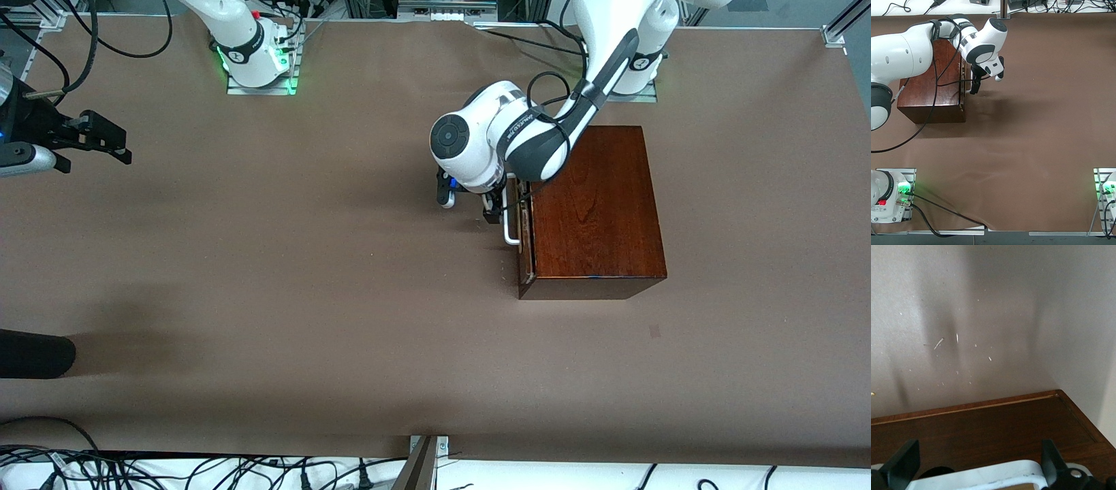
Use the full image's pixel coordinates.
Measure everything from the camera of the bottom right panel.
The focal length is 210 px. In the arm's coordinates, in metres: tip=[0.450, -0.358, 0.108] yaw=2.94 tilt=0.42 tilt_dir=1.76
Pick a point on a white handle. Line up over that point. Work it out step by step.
White handle: pixel (981, 479)
Where the gripper would land: (980, 447)
Gap right in the image: about -0.003 m
Gap up in the image: about 0.004 m
Image right, in the arm's axes = (cos(yaw), sin(yaw)) = (cos(2.94), sin(2.94)) = (-0.980, 0.200)
Image up, in the arm's axes = (-sin(yaw), cos(yaw)) = (-0.200, -0.980)
Move = gap right * image right + gap up * image up = -0.003 * (-0.980, 0.200) + 0.004 * (-0.200, -0.980) = (0.002, -0.005) m
Target = tip + move = (0.450, -0.358) + (0.002, -0.005) = (0.452, -0.363) m
Length of the move = sqrt(0.002^2 + (-0.005)^2) = 0.005 m
Lined up to begin with (within 0.02 m)? 0.005 < 0.02, so yes
